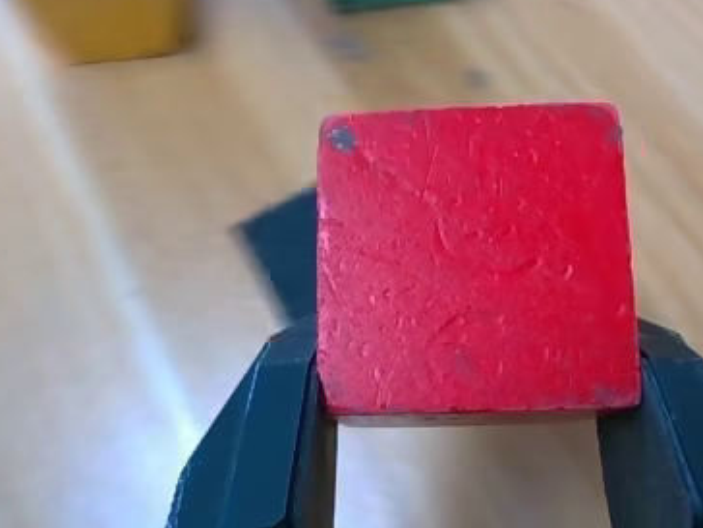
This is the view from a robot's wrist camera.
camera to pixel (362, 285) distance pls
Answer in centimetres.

9.6 cm

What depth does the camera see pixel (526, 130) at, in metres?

0.100 m

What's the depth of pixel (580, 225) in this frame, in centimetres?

9.6 cm

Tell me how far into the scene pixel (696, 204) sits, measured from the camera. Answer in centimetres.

20.1 cm

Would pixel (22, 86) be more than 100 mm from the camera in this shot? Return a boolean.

true

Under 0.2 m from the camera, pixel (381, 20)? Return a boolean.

false

